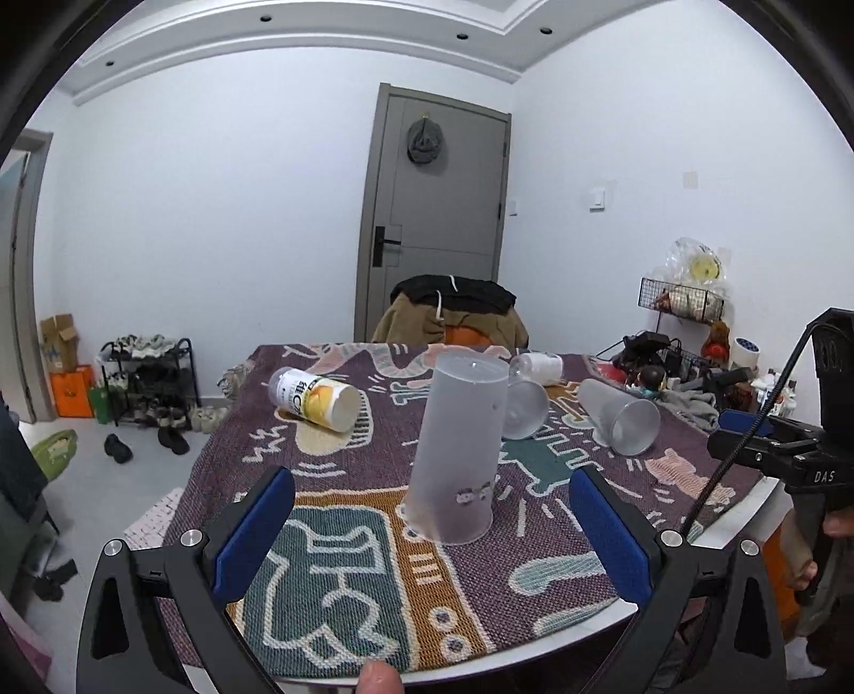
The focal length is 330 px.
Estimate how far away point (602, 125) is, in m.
1.020
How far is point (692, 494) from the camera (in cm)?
31.0
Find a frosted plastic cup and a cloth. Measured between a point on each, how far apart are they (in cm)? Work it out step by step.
Frosted plastic cup: pixel (449, 497), depth ≈ 24.5 cm
Cloth: pixel (407, 324), depth ≈ 125.5 cm
Gap across the image ≈ 29.7 cm
Depth gap = 125.5 - 24.5 = 101.0 cm
Straight-line distance = √(gap across the image² + depth gap²) = √(29.7² + 101.0²) = 105.3 cm
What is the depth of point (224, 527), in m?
0.068
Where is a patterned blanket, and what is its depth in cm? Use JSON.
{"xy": [348, 586], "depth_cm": 20.0}
